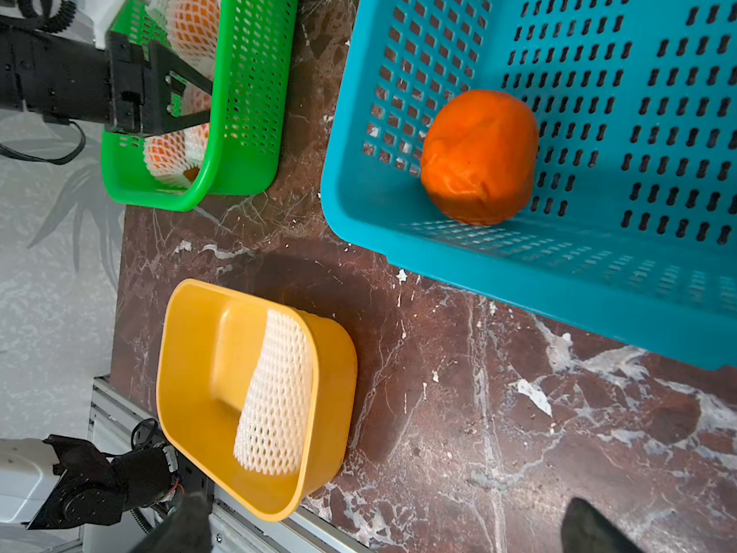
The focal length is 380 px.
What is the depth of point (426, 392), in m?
0.30
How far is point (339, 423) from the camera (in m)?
0.32
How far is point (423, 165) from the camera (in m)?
0.24
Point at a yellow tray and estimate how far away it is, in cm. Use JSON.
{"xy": [215, 319], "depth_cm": 44.8}
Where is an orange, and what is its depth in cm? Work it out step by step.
Position in the image: (479, 153)
Edge pixels: (423, 150), (534, 164)
Apparent size = √((534 − 423)² + (164 − 150)²) = 112 px
Real size ≈ 6.4 cm
Depth = focal length × real size / apparent size = 380 × 6.4 / 112 = 21.7 cm
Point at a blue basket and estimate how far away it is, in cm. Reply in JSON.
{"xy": [725, 231], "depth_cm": 20.2}
